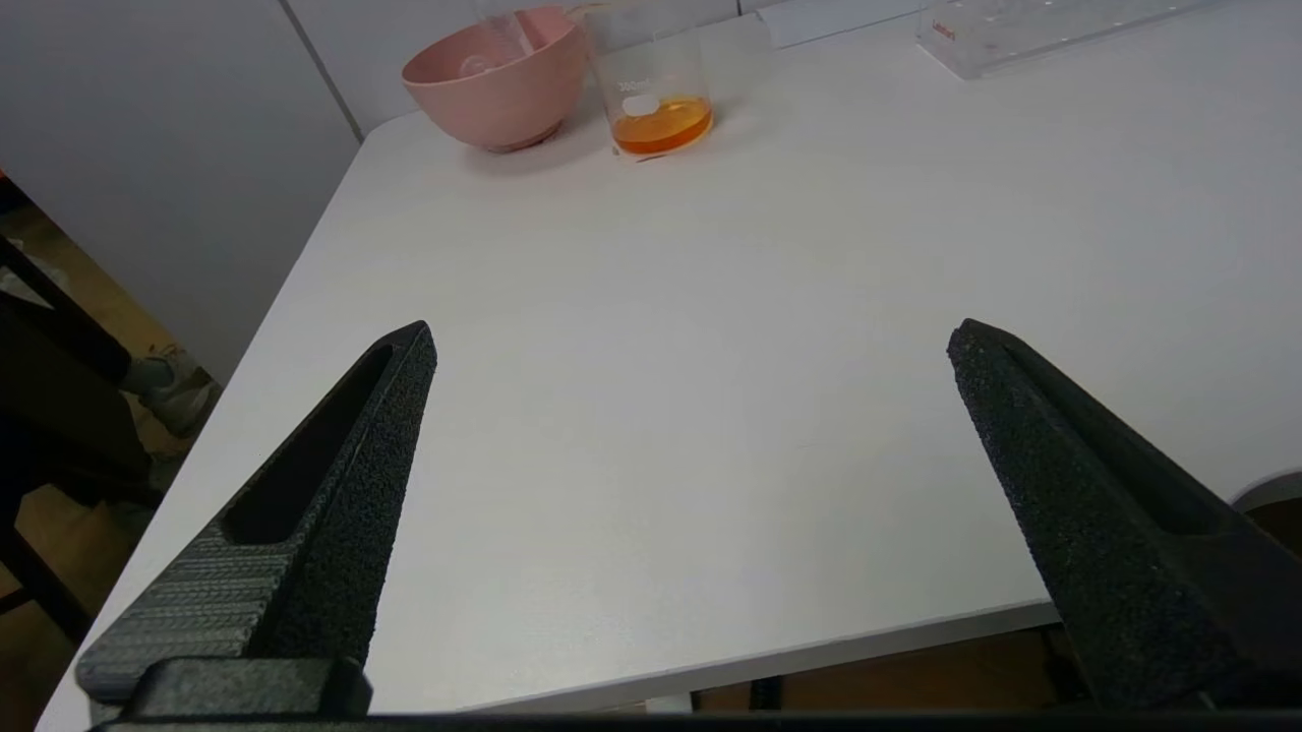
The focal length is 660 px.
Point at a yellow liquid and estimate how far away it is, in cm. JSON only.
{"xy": [653, 133], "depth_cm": 45.0}
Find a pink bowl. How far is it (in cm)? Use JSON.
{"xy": [499, 110], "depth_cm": 47.7}
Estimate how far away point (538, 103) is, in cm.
48.5
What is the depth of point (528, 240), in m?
0.421
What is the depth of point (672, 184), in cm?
42.1
